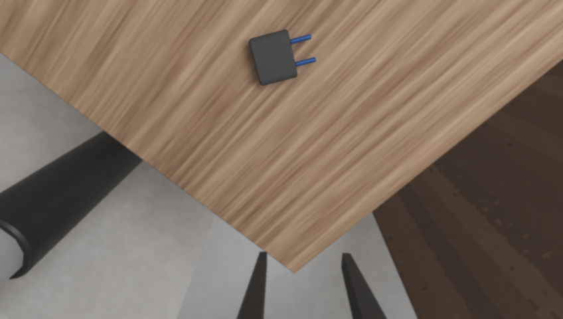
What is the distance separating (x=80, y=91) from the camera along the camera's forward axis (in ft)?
0.988

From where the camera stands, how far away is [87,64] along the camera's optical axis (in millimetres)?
291

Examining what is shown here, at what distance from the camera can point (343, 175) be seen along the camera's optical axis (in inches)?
12.98

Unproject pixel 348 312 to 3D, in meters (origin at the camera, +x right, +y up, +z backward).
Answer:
(0.285, -0.644, -1.364)

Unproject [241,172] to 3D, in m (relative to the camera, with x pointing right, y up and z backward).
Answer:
(-0.041, -0.013, -0.331)

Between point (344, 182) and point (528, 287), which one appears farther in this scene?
point (528, 287)

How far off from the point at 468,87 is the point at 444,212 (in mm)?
506

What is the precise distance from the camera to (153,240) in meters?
0.719

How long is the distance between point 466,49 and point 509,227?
0.448 metres

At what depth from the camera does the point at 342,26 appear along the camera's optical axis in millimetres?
274

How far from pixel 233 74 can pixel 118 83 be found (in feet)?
0.351

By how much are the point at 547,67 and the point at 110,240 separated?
71.7 cm

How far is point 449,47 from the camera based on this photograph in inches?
10.96

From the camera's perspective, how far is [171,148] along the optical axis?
0.322 metres

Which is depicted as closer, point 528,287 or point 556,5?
point 556,5

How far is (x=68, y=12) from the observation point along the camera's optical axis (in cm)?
27.4

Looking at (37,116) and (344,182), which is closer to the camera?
(344,182)

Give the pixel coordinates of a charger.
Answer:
(276, 56)
